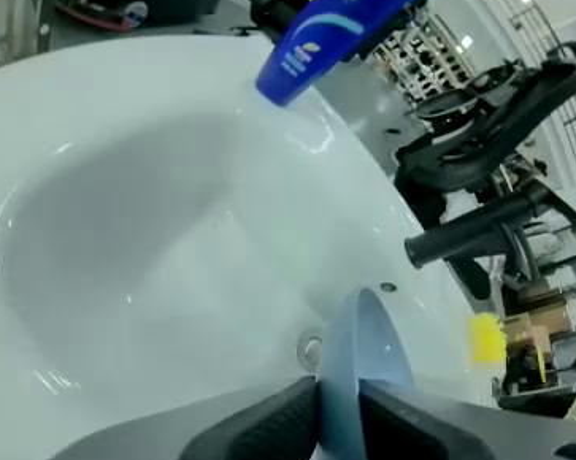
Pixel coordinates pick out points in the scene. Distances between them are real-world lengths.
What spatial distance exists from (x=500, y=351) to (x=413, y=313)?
0.707 feet

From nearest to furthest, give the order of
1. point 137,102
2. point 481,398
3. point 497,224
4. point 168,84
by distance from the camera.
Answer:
point 137,102 < point 168,84 < point 497,224 < point 481,398

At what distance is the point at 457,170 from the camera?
0.587 m

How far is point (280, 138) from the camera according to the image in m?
0.235

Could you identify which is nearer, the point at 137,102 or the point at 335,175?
the point at 137,102

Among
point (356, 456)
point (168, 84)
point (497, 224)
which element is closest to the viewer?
point (356, 456)

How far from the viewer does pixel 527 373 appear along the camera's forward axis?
5.366 feet

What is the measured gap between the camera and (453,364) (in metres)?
0.274

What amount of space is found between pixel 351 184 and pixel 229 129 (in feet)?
0.475

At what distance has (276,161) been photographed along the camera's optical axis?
227mm

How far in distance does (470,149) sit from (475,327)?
1.891 ft

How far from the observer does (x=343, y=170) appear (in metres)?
0.271

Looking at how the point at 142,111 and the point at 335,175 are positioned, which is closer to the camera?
the point at 142,111

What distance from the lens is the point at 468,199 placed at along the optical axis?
1.925 ft

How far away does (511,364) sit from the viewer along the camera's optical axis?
1821 mm

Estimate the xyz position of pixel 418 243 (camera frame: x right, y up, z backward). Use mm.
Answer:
(165, -14, -276)

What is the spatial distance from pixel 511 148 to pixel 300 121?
632 millimetres

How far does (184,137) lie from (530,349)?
369.0 centimetres

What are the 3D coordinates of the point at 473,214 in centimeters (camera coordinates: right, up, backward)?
(20.9, 2.4, -22.5)

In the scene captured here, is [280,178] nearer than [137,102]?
No

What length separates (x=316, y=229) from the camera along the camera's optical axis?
0.242m

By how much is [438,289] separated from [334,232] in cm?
19.8

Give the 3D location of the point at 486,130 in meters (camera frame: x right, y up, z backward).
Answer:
(0.600, 0.337, -0.581)
